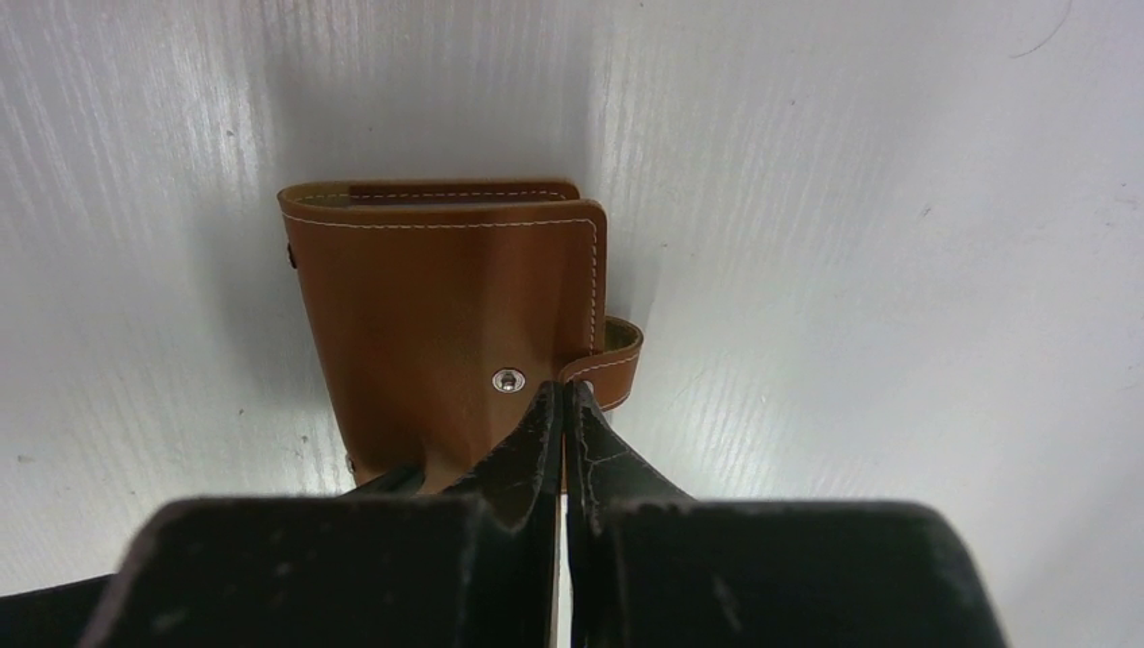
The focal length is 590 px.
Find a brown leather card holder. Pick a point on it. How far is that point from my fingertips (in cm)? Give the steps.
Where the fingertips would meet: at (562, 391), depth: about 15.0 cm
Brown leather card holder: at (455, 269), depth: about 13.6 cm
Forward = object depth - fingertip depth = 13.6 - 15.0 = -1.4 cm
Right of the fingertips: about -2.5 cm
Down from the fingertips: about -3.0 cm
Distance = sqrt(forward^2 + right^2 + down^2) = sqrt((-1.4)^2 + (-2.5)^2 + (-3.0)^2) = 4.1 cm
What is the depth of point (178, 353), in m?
0.165
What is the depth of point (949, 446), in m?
0.223
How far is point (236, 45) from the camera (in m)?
0.126
